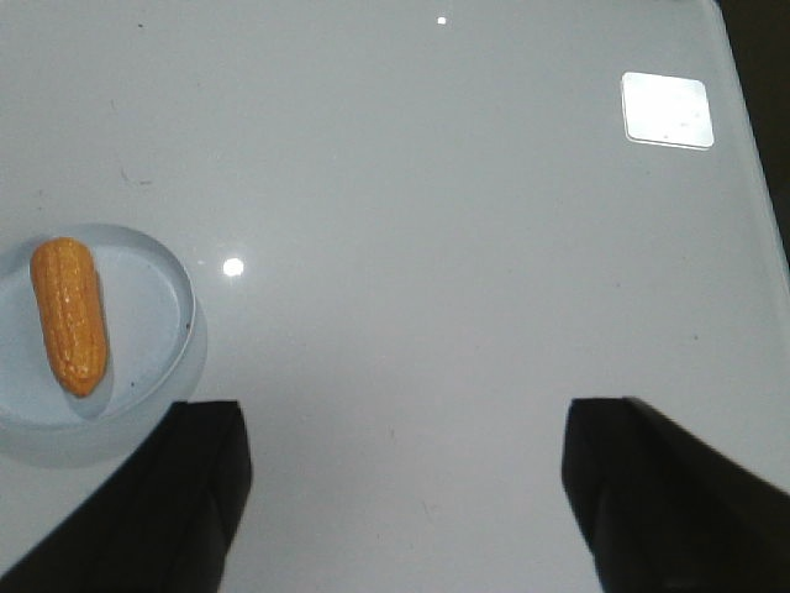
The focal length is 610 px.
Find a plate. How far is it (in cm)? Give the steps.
Pixel: (154, 321)
Opposite edges: (103, 225), (103, 457)
Span in pixels = 457 − 225 = 232 px
Physical span ≈ 20.0 cm
Distance = focal length × physical span ÷ span in pixels = 610 × 20.0 ÷ 232 = 52.6 cm
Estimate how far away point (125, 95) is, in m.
0.620
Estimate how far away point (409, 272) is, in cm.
54.6
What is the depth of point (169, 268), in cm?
52.8
